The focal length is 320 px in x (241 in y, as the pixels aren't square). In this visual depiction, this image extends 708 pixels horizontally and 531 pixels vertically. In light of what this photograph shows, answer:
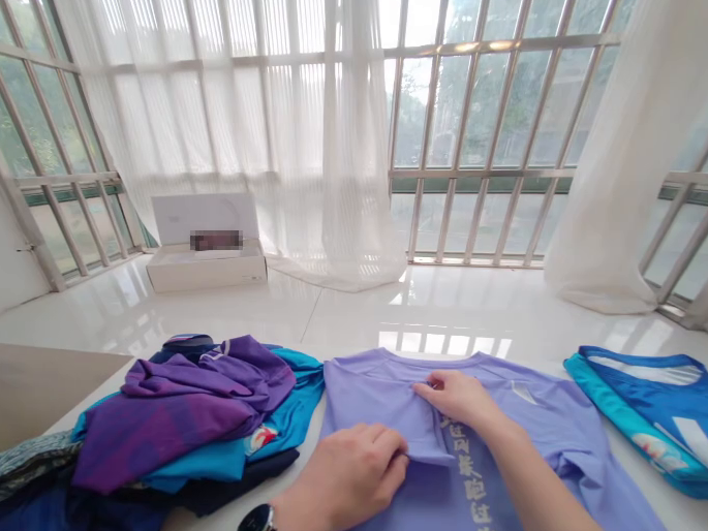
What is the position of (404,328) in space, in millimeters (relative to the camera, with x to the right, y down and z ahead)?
(213, 357, 1413)

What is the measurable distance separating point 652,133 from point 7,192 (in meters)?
1.64

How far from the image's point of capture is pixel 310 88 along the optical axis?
89.2 centimetres

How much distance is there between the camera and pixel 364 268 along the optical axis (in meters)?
1.09

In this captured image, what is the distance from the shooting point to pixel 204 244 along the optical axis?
43.34 inches

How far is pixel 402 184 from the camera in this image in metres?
1.07

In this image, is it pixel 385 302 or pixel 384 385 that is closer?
pixel 384 385

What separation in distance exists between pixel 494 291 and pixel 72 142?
161.1 cm

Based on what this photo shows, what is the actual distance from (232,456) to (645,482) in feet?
1.45

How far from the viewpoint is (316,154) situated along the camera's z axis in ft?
3.15

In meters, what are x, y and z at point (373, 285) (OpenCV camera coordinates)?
(0.060, 0.085, 1.047)

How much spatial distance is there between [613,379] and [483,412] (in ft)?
0.78

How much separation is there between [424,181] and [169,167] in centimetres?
88.5

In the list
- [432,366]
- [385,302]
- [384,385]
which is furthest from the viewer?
[385,302]

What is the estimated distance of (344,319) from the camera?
1.34 meters

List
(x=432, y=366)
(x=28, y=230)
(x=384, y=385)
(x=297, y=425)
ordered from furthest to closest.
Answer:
1. (x=28, y=230)
2. (x=432, y=366)
3. (x=384, y=385)
4. (x=297, y=425)

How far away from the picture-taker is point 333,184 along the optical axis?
98.9cm

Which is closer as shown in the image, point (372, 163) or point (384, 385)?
point (384, 385)

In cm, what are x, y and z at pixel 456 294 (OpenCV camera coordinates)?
(39.6, 15.0, 130.4)

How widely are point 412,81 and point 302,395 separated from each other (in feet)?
3.50

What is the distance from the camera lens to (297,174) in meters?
1.02

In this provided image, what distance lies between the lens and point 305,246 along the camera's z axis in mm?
1127
